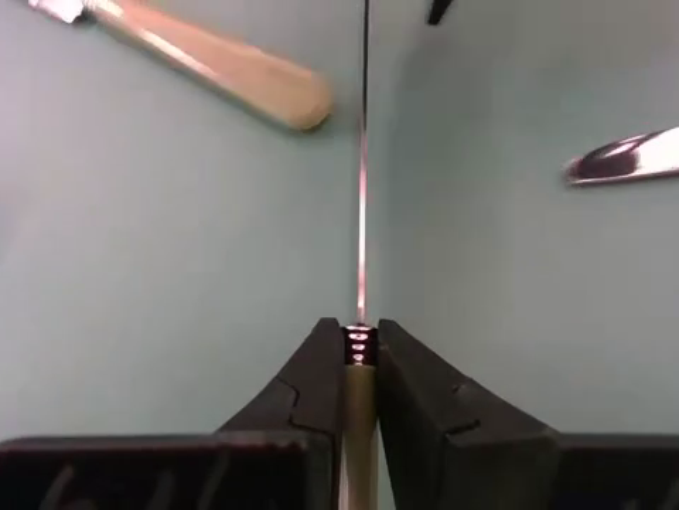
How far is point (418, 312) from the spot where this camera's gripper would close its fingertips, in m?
0.02

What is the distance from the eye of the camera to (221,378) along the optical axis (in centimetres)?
11.8

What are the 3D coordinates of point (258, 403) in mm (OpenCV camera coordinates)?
(-12, 21, 65)

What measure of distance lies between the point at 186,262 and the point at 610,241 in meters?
0.12

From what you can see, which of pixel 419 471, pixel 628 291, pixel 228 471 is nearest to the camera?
pixel 228 471

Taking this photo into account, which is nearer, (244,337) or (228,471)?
(228,471)

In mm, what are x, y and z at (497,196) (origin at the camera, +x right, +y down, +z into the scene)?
(44, -16, 131)

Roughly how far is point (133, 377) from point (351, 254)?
0.07m

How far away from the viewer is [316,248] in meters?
0.13

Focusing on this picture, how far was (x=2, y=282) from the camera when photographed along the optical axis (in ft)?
0.43

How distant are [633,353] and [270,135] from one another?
0.12 metres

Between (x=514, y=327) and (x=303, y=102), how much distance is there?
0.09m

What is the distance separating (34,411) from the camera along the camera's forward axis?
11.8cm

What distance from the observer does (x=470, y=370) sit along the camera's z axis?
116 millimetres

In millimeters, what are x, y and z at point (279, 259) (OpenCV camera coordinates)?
(-17, 1, 128)

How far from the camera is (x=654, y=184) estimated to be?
12.9 cm

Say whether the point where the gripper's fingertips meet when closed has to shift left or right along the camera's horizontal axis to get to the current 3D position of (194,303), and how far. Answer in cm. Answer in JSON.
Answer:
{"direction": "left", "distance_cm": 4.5}

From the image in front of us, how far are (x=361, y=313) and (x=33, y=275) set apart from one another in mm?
98

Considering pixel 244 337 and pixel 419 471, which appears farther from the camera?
pixel 244 337

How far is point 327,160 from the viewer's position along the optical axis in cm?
13.8

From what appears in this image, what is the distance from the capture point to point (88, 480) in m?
0.03

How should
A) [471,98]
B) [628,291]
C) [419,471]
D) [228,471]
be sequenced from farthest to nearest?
[471,98]
[628,291]
[419,471]
[228,471]

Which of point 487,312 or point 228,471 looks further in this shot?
point 487,312

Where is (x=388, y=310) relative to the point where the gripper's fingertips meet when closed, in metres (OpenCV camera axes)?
(0.008, -0.005, 0.012)

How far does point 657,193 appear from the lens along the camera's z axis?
12.8cm

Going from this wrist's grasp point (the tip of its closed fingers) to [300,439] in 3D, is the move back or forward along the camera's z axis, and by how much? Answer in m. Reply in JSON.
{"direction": "back", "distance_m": 0.075}

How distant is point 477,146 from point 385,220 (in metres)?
0.04
